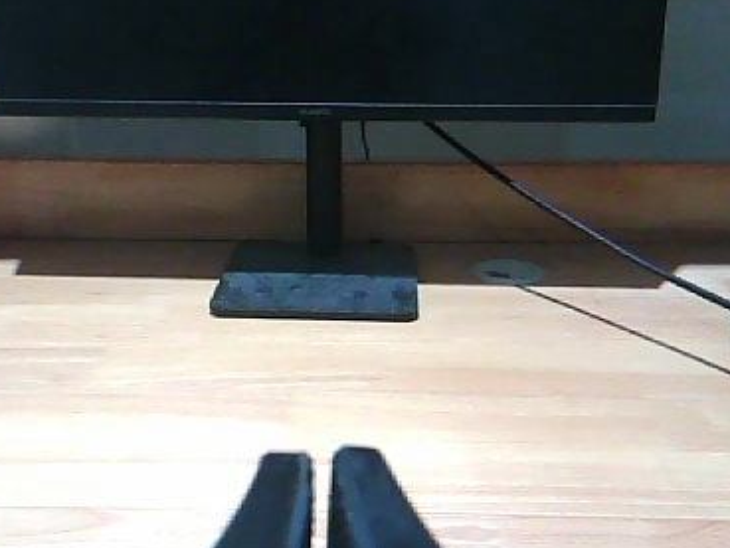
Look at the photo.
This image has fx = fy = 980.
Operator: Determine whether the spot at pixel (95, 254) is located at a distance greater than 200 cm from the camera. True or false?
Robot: False
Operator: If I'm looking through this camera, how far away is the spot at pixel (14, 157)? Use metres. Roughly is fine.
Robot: Around 0.96 m
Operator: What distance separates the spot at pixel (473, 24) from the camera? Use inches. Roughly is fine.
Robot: Around 31 in
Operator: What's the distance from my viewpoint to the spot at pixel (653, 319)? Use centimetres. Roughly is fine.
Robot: Around 81 cm
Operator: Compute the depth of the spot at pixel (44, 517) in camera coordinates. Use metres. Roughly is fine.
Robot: Around 0.53 m
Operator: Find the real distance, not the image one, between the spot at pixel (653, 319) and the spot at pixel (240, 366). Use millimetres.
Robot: Around 341 mm
